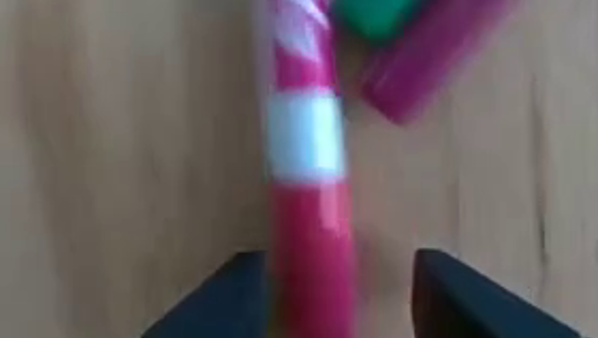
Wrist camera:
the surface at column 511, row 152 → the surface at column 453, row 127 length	0.4 inches
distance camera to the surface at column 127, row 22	4.3 inches
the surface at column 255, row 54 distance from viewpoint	4.3 inches
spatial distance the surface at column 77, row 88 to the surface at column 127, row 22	0.5 inches
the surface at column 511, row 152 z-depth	4.4 inches
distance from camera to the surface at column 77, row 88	4.3 inches
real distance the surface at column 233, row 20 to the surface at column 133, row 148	1.0 inches
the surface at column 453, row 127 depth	4.4 inches
